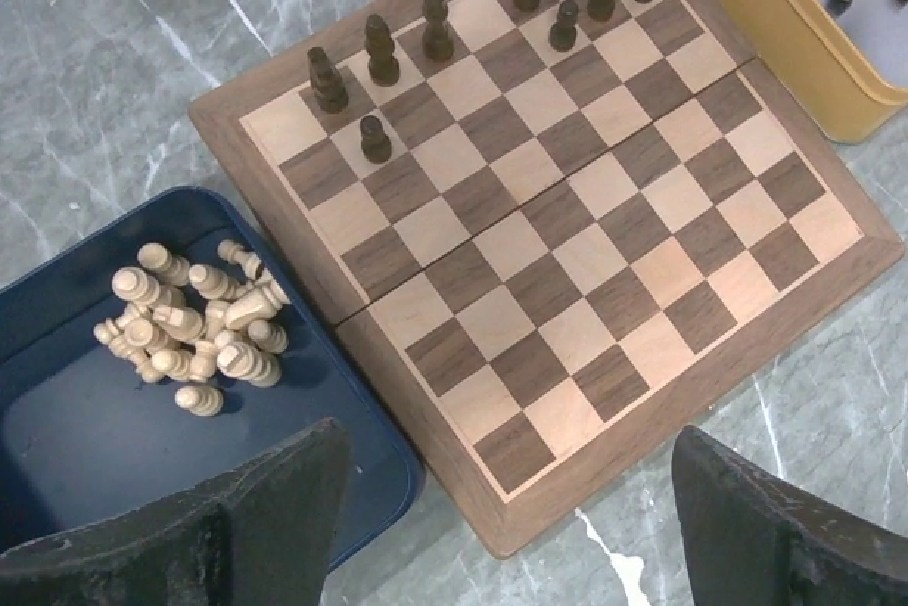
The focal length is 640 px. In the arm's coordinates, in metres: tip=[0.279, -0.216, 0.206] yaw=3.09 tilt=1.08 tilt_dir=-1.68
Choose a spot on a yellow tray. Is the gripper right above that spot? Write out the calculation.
Yellow tray: at (842, 92)
Going straight down, the gripper lands at: (484, 458)
Error right in the picture ~ 0.197 m
Error up in the picture ~ 0.210 m
Picture right, in the arm's axes = (cos(yaw), sin(yaw)) = (cos(3.09), sin(3.09)) = (-0.999, 0.052)
Picture up, in the arm's axes = (-sin(yaw), cos(yaw)) = (-0.052, -0.999)
Move = error right * picture right + error up * picture up = 0.197 * (-0.999, 0.052) + 0.210 * (-0.052, -0.999) = (-0.208, -0.200) m
New position = tip + move = (0.279, -0.216) + (-0.208, -0.200) = (0.071, -0.416) m
Distance to move = sqrt((-0.208)**2 + (-0.200)**2) = 0.289 m
Lined up (within 0.02 m)? 0.289 >= 0.02, so no
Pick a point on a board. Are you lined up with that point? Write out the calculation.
Board: at (612, 224)
Going straight down, the gripper lands at: (484, 458)
Error right in the picture ~ 0.065 m
Error up in the picture ~ 0.125 m
Picture right, in the arm's axes = (cos(yaw), sin(yaw)) = (cos(3.09), sin(3.09)) = (-0.999, 0.052)
Picture up, in the arm's axes = (-sin(yaw), cos(yaw)) = (-0.052, -0.999)
Move = error right * picture right + error up * picture up = 0.065 * (-0.999, 0.052) + 0.125 * (-0.052, -0.999) = (-0.071, -0.121) m
New position = tip + move = (0.279, -0.216) + (-0.071, -0.121) = (0.208, -0.337) m
Distance to move = sqrt((-0.071)**2 + (-0.121)**2) = 0.140 m
Lined up (within 0.02 m)? 0.140 >= 0.02, so no
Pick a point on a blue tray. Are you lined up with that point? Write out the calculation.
Blue tray: at (52, 443)
Going straight down, the gripper lands at: (484, 458)
Error right in the picture ~ -0.219 m
Error up in the picture ~ 0.004 m
Picture right, in the arm's axes = (cos(yaw), sin(yaw)) = (cos(3.09), sin(3.09)) = (-0.999, 0.052)
Picture up, in the arm's axes = (-sin(yaw), cos(yaw)) = (-0.052, -0.999)
Move = error right * picture right + error up * picture up = -0.219 * (-0.999, 0.052) + 0.004 * (-0.052, -0.999) = (0.219, -0.015) m
New position = tip + move = (0.279, -0.216) + (0.219, -0.015) = (0.498, -0.231) m
Distance to move = sqrt(0.219**2 + (-0.015)**2) = 0.220 m
Lined up (within 0.02 m)? 0.220 >= 0.02, so no
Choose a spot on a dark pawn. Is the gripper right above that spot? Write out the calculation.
Dark pawn: at (378, 146)
Going straight down, the gripper lands at: (484, 458)
Error right in the picture ~ -0.060 m
Error up in the picture ~ 0.156 m
Picture right, in the arm's axes = (cos(yaw), sin(yaw)) = (cos(3.09), sin(3.09)) = (-0.999, 0.052)
Picture up, in the arm's axes = (-sin(yaw), cos(yaw)) = (-0.052, -0.999)
Move = error right * picture right + error up * picture up = -0.060 * (-0.999, 0.052) + 0.156 * (-0.052, -0.999) = (0.052, -0.159) m
New position = tip + move = (0.279, -0.216) + (0.052, -0.159) = (0.331, -0.375) m
Distance to move = sqrt(0.052**2 + (-0.159)**2) = 0.167 m
Lined up (within 0.02 m)? 0.167 >= 0.02, so no
